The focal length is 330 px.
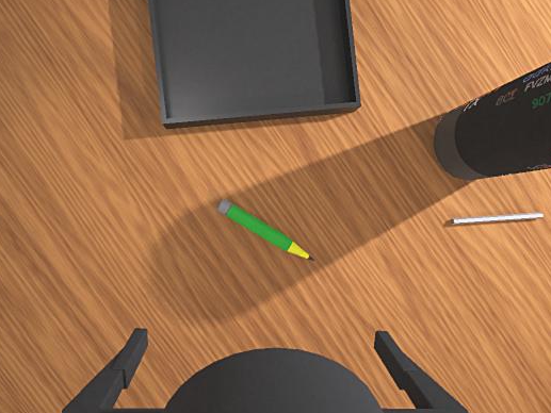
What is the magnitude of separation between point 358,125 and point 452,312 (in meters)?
0.187

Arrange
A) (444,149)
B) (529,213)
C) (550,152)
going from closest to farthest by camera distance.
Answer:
(550,152)
(444,149)
(529,213)

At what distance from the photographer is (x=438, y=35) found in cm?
30.6

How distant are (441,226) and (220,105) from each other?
0.221 metres

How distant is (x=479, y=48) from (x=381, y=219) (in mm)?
180

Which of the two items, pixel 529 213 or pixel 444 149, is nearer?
pixel 444 149

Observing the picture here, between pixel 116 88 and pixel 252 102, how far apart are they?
0.112m

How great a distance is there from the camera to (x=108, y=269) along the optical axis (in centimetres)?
26.1

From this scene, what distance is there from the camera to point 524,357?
12.12 inches

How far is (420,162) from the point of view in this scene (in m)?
0.300

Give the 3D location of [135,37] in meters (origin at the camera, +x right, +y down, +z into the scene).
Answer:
(-0.116, -0.140, 0.270)

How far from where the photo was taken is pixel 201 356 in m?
0.269

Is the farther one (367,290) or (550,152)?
(367,290)

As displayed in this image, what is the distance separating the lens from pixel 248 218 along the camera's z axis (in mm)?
267

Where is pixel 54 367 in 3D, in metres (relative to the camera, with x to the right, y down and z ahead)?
(-0.180, 0.131, 0.253)

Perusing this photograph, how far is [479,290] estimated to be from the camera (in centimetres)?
30.4

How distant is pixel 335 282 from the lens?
286 mm
